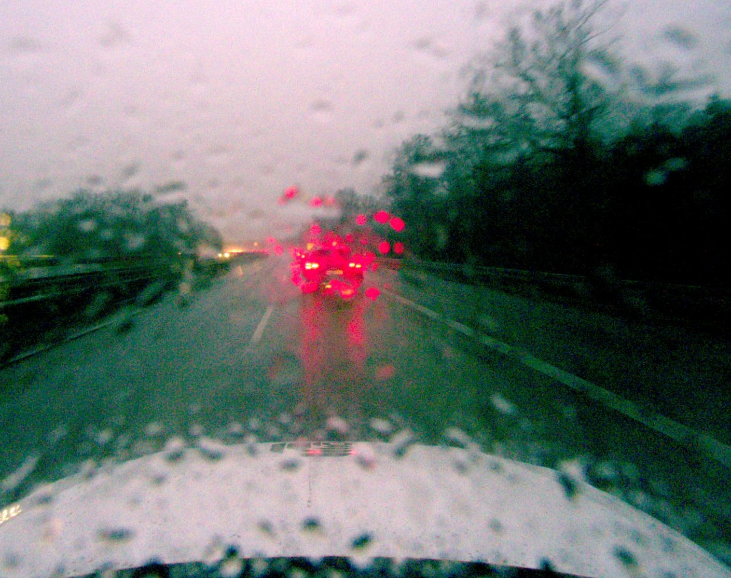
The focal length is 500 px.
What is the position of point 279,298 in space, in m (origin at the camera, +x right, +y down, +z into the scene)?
(-2.35, 0.25, 13.66)

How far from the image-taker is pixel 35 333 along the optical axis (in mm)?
9093

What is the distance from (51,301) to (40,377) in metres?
7.43

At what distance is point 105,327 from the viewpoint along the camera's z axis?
10.2 m

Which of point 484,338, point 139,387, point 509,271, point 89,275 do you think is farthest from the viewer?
point 509,271

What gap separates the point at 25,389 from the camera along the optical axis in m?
5.30

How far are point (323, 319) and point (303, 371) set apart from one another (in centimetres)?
713

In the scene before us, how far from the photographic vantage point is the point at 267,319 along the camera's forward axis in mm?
11159

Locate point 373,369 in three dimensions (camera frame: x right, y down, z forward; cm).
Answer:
(9, 97, 644)

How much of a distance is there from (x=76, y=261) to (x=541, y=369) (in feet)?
39.7

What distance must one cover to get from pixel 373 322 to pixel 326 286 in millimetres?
1598

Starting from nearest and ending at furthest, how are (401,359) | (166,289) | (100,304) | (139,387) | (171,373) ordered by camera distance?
(139,387)
(171,373)
(401,359)
(100,304)
(166,289)

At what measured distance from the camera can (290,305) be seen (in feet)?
45.0

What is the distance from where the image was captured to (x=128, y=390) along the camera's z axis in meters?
5.74

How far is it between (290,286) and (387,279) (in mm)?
2644

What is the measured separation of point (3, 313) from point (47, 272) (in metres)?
3.22

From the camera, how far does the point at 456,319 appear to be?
35.6 ft

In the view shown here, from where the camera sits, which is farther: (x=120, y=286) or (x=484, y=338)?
(x=120, y=286)

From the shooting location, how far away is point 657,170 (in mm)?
17443

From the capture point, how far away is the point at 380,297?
45.9 ft

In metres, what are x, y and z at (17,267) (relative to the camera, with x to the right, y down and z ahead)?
(-7.78, -0.45, 10.46)

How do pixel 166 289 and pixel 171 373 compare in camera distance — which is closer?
pixel 171 373

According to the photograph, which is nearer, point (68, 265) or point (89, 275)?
point (68, 265)
